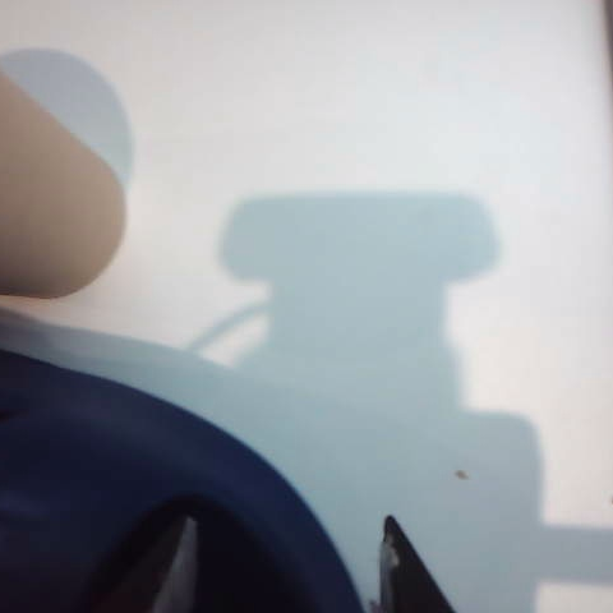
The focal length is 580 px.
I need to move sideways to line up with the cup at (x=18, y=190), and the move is 6.3 cm to the left.
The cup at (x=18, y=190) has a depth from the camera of 12.7 cm.
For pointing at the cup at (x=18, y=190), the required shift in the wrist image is up.
